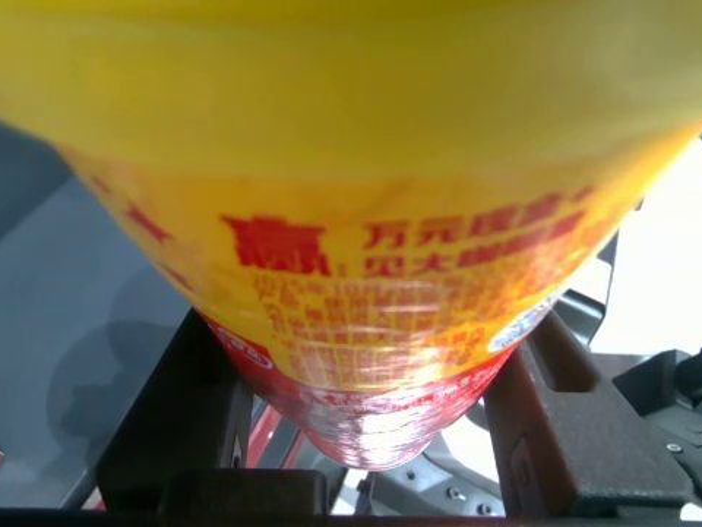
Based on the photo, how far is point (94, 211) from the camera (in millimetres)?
297

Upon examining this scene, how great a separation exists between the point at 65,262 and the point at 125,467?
9.89 inches

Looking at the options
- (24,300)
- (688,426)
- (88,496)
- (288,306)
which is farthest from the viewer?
(688,426)

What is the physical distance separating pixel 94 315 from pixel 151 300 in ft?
0.10

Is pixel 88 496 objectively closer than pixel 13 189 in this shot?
Yes

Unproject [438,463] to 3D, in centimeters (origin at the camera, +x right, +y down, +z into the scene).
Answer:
(6.5, 15.0, 36.1)

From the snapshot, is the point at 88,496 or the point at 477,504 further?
the point at 477,504

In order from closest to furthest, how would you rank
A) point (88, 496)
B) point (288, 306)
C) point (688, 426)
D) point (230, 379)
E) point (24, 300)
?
point (288, 306), point (230, 379), point (88, 496), point (24, 300), point (688, 426)

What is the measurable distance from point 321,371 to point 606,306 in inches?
18.97

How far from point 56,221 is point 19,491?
156 mm

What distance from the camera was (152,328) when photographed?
0.863 ft

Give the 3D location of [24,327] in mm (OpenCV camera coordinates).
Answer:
(-177, 34, 248)

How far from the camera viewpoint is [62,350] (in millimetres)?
246

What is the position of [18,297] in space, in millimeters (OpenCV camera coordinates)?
(-186, 19, 257)

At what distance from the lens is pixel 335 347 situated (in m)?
0.06

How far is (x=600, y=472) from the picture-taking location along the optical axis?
6.8 cm

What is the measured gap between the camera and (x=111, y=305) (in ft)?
0.87

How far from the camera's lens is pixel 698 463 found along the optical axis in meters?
0.33

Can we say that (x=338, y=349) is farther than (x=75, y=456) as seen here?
No

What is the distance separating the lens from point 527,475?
0.08 metres

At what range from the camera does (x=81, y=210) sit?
0.971 feet

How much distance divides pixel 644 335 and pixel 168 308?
0.45 m
